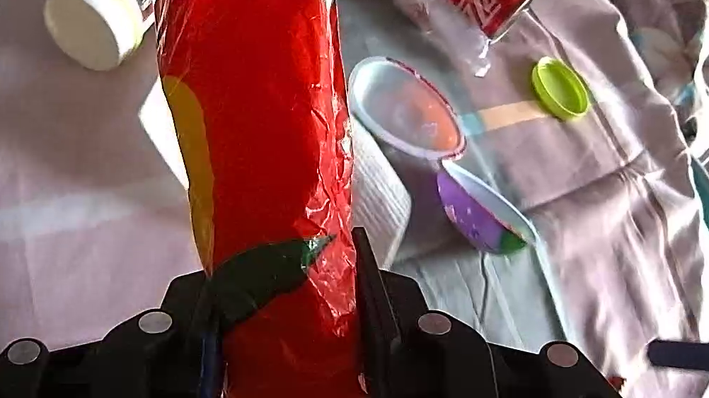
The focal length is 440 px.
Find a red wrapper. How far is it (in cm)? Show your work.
Pixel: (250, 59)
Edges: (195, 233), (349, 207)
Span in pixels = sqrt((349 - 195)**2 + (233 - 207)**2) = 156 px
Actual span ~ 3.3 cm
Depth = focal length * actual span / span in pixels = 440 * 3.3 / 156 = 9.3 cm
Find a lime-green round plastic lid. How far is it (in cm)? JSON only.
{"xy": [556, 82], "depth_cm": 30.1}
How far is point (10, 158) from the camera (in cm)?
18.0
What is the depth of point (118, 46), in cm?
19.3
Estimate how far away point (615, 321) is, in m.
0.20
